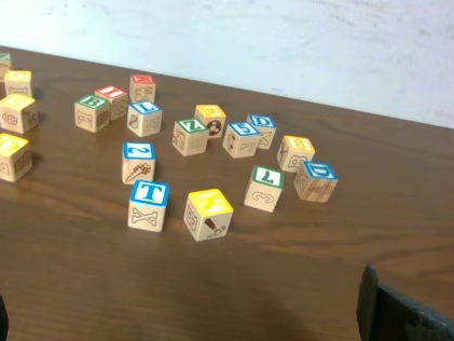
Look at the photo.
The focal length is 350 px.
end effector to the cube at (x=207, y=209) axial = 181 millimeters.
lateral correction for the cube at (x=207, y=209) = Right.
